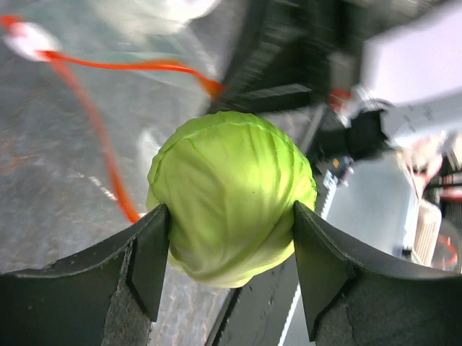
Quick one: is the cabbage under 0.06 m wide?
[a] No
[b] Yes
a
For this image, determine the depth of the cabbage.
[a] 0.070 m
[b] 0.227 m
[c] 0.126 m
c
